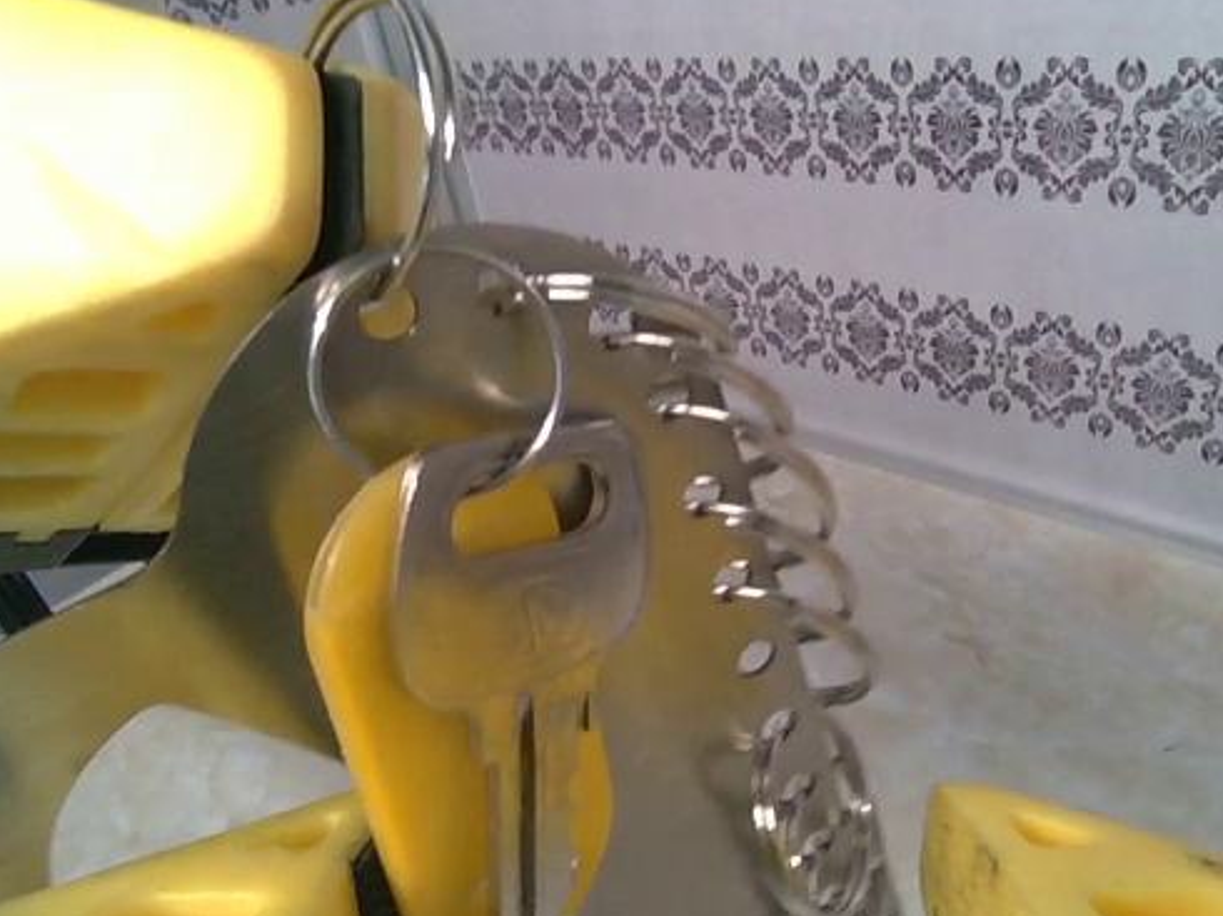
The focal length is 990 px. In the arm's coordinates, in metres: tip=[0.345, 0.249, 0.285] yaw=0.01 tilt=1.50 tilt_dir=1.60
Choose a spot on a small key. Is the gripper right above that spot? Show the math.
Small key: at (505, 637)
Spot straight below the gripper: (676, 833)
Error right in the picture ~ -0.006 m
Error up in the picture ~ -0.010 m, after correcting for the viewing angle (in raw pixels, the point is above the landing spot)
Picture right, in the arm's axes = (cos(yaw), sin(yaw)) = (cos(0.01), sin(0.01)) = (1.000, 0.010)
Picture up, in the arm's axes = (-sin(yaw), cos(yaw)) = (-0.010, 1.000)
Move = error right * picture right + error up * picture up = -0.006 * (1.000, 0.010) + (-0.010) * (-0.010, 1.000) = (-0.006, -0.010) m
Target = tip + move = (0.345, 0.249) + (-0.006, -0.010) = (0.339, 0.239) m
Distance to move = sqrt((-0.006)**2 + (-0.010)**2) = 0.012 m
Lined up (within 0.02 m)? 0.012 < 0.02, so yes
